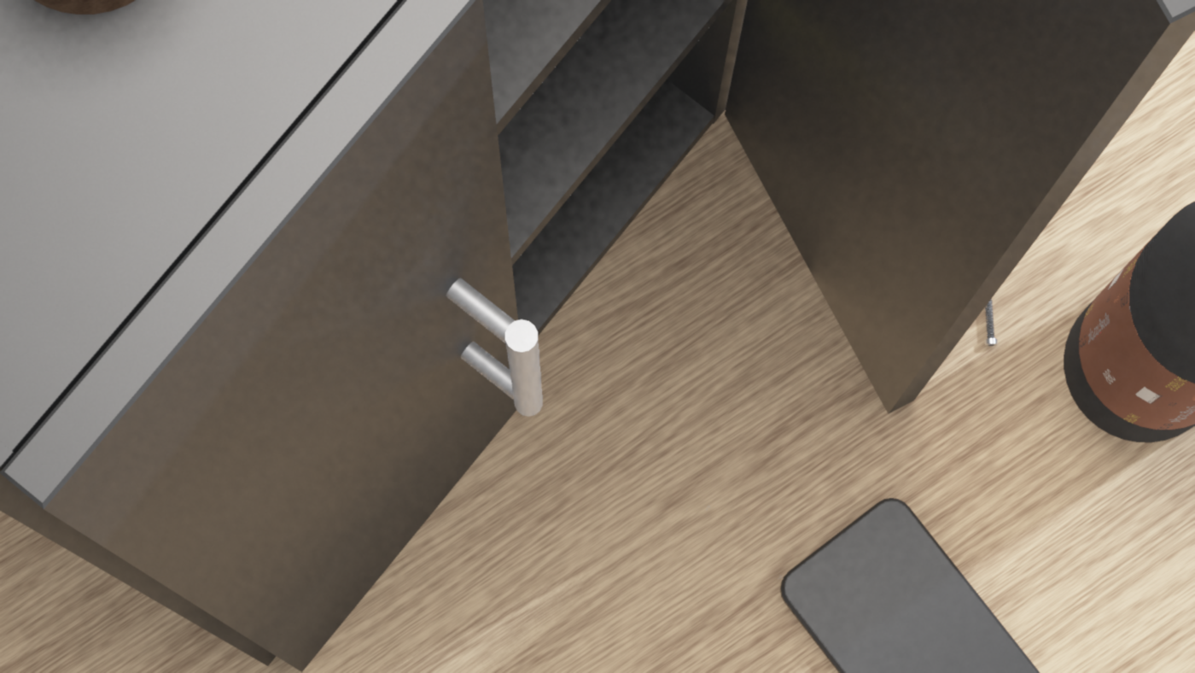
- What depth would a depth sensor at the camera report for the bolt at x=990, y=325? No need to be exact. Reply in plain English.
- It's 1.2m away.
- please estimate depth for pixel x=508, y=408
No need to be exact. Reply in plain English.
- It's about 1.2m away.
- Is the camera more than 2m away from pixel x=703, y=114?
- No
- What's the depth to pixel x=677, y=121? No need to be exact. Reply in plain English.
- About 1.2m from the camera.
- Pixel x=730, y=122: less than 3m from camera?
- Yes
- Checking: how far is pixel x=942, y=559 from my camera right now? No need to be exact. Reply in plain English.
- 1.2m, roughly.
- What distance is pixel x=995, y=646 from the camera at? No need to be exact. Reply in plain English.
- Maybe 1.2m.
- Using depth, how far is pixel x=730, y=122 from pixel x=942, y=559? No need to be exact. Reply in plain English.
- Around 0.2m, point to point.
